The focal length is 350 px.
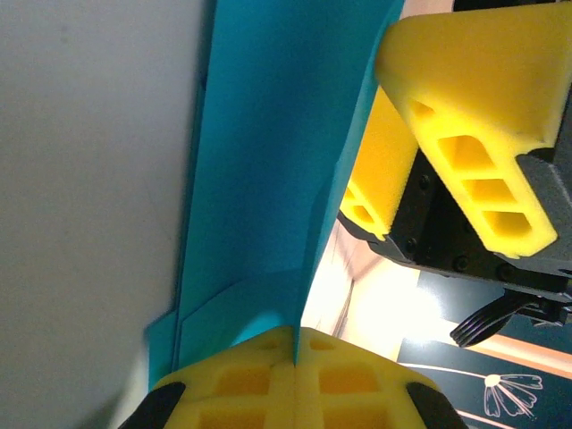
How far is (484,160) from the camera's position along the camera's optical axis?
7.7 cm

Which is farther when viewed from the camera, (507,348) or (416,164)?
(507,348)

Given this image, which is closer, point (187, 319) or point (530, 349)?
point (187, 319)

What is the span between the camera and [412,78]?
74 mm

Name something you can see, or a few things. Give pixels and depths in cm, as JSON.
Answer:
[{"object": "paper", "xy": [259, 179], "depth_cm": 8.5}]

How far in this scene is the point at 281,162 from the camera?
0.09m

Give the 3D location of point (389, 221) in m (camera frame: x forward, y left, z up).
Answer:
(0.133, -0.039, -0.002)

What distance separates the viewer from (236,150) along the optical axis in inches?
2.98

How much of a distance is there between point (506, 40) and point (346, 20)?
0.03m

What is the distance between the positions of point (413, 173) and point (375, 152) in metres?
0.02

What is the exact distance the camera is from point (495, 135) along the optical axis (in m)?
0.07

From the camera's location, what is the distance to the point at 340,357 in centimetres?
7.4

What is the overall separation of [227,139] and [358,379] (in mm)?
56

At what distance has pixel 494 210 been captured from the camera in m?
0.09

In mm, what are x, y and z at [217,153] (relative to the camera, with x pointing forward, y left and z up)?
(72, 14, 13)

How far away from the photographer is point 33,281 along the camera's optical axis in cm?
4.2

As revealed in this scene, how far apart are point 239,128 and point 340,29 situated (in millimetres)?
33

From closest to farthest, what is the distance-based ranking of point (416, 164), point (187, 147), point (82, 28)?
point (82, 28), point (187, 147), point (416, 164)
